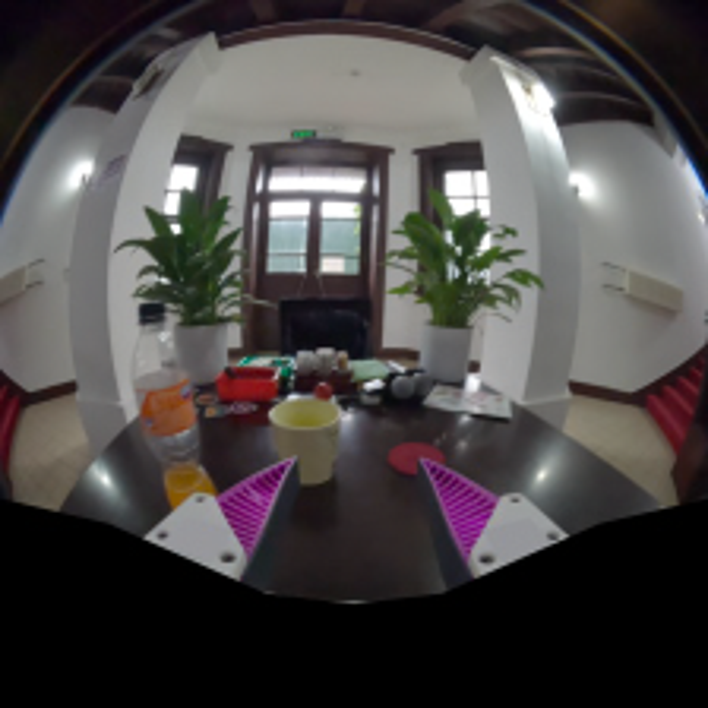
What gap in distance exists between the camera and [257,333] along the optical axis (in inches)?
149.49

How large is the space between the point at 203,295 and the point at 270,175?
12.292 ft

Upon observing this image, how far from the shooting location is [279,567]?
19.8 centimetres

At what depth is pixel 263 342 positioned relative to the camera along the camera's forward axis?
384.0 centimetres

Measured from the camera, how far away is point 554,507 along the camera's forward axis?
248mm

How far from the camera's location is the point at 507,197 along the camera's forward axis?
1212 mm

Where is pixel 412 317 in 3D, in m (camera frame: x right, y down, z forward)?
(0.788, -0.485, 3.774)

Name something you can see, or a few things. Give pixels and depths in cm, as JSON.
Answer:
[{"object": "pale cup", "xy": [305, 437], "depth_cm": 30.5}, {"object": "bottle", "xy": [165, 380], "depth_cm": 19.6}, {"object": "dark tabletop", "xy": [538, 475], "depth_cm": 32.4}]

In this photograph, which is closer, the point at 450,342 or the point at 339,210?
the point at 450,342

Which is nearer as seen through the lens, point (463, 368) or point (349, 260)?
point (463, 368)

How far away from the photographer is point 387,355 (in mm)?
3855

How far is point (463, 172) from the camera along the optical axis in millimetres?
3038

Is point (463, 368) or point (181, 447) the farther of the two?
point (463, 368)

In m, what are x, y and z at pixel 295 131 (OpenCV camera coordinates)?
(-0.852, -3.127, 2.868)

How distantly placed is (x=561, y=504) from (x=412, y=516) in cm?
21.8

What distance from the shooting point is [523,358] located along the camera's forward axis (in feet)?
4.02

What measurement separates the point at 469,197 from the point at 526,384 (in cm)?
304.3

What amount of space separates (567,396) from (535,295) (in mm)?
669
